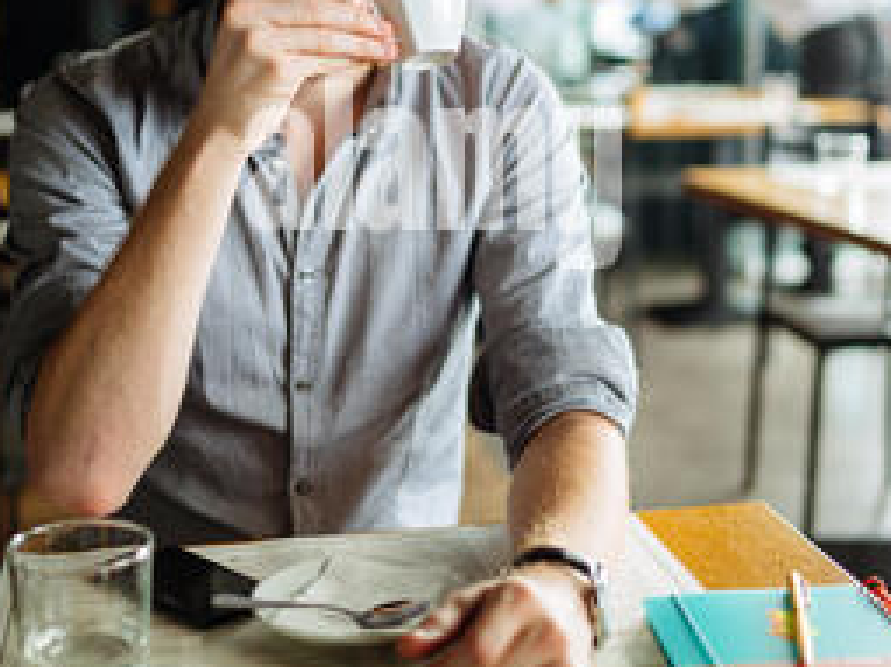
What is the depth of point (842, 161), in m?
2.94
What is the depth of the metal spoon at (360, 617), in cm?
78.1
